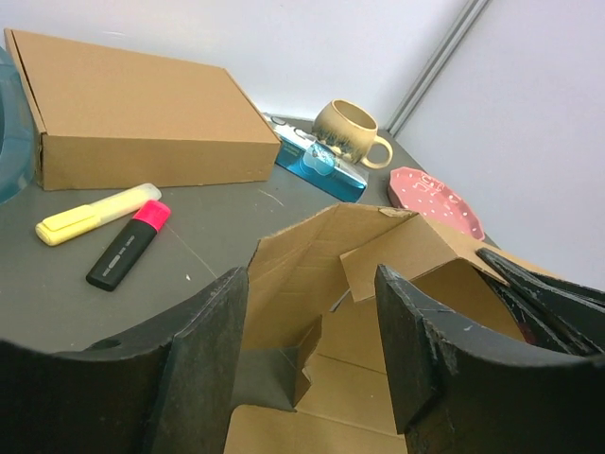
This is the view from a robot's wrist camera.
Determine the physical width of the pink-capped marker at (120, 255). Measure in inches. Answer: about 1.1 in
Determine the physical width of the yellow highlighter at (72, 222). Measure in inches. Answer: about 0.9 in
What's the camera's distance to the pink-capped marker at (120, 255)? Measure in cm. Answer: about 31.4 cm
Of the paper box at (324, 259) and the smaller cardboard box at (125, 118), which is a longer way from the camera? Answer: the smaller cardboard box
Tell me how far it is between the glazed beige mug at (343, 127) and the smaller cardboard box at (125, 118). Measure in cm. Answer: about 30.7 cm
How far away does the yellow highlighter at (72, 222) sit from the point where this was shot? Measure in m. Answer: about 0.313 m
